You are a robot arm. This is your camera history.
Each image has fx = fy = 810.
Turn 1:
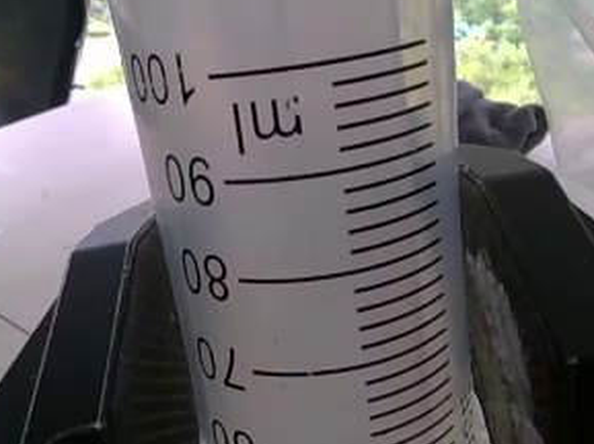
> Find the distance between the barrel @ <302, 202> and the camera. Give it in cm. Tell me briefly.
Approximately 7.8 cm.
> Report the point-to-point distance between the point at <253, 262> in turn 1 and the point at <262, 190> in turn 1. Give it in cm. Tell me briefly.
roughly 0.8 cm
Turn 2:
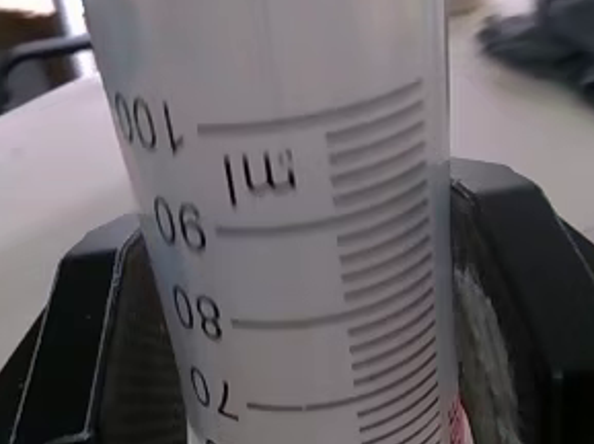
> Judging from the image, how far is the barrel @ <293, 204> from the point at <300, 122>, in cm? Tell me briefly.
Looks like 0.8 cm.
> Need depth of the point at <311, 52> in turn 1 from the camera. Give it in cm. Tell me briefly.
About 7.4 cm.
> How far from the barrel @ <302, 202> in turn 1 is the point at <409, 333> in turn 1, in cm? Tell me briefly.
roughly 2.0 cm
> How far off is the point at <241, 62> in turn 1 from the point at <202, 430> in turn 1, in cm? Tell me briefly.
Best guess: 4.3 cm.
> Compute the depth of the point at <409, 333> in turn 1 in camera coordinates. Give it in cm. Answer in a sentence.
It's about 8.7 cm away.
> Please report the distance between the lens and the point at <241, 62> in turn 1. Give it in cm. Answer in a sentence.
That's 7.5 cm.
